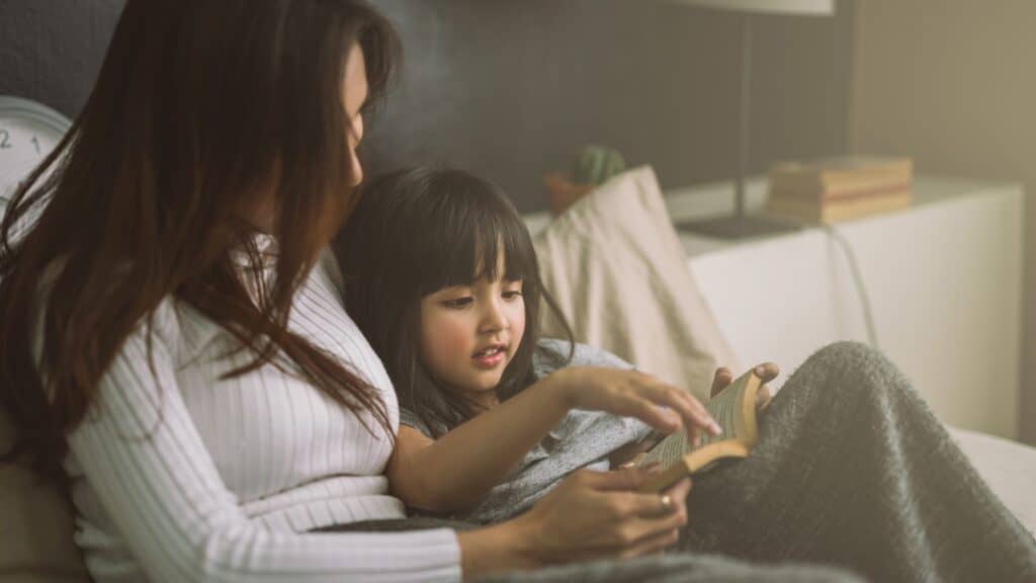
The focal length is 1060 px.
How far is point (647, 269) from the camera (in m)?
1.492
